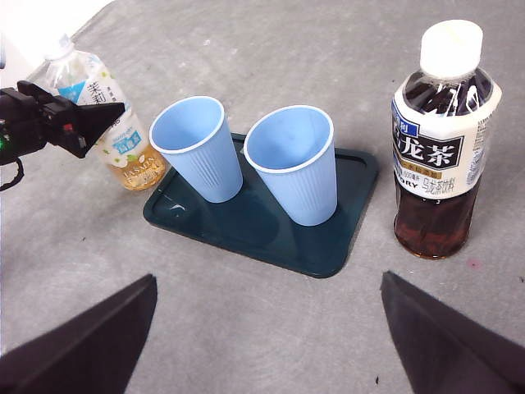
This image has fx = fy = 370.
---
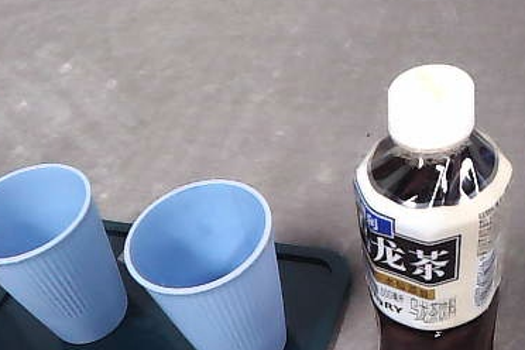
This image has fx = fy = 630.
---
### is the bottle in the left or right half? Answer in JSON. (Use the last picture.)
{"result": "right"}

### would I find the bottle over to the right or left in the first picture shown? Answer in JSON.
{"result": "right"}

